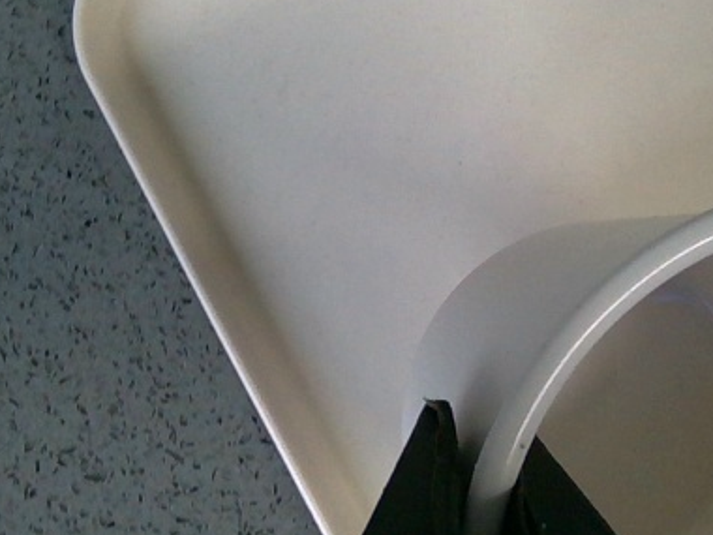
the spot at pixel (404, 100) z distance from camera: 21.3 centimetres
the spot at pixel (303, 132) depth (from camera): 21.3 centimetres
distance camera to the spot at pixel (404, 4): 21.5 centimetres
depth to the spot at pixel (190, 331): 21.0 centimetres
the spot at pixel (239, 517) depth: 20.6 centimetres
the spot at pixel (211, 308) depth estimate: 19.5 centimetres
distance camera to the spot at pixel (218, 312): 19.6 centimetres
